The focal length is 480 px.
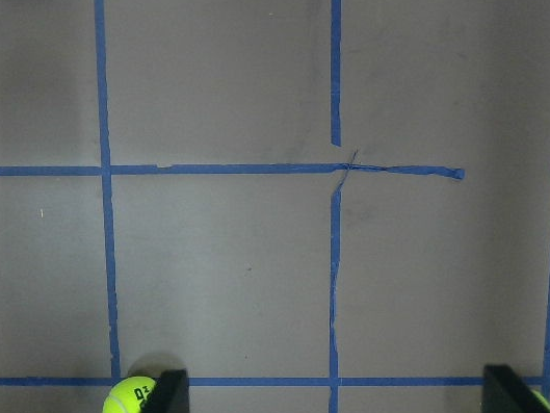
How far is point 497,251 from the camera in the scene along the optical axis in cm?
51.4

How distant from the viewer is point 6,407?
564 millimetres

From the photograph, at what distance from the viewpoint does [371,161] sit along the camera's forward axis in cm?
50.8

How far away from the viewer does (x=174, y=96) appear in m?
0.509

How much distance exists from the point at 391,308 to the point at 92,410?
1.178 feet

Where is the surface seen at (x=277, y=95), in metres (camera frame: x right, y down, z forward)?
(0.002, -0.116, 0.504)

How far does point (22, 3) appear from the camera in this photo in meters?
0.503

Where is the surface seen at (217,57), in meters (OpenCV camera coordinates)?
(-0.059, -0.154, 0.502)

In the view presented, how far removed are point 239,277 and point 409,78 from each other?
278 millimetres

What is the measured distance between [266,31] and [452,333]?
38.2 cm

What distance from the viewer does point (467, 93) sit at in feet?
1.621

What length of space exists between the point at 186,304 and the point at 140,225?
0.328 feet

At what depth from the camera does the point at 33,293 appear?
0.544 metres

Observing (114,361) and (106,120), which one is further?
(114,361)

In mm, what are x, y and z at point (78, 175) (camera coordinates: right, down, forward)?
(-209, -33, 524)

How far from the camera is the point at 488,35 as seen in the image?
485mm

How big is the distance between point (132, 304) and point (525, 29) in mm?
508

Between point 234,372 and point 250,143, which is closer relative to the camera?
point 250,143

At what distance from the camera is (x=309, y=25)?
1.617 ft

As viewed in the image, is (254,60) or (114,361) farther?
(114,361)

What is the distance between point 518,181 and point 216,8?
36.3 cm
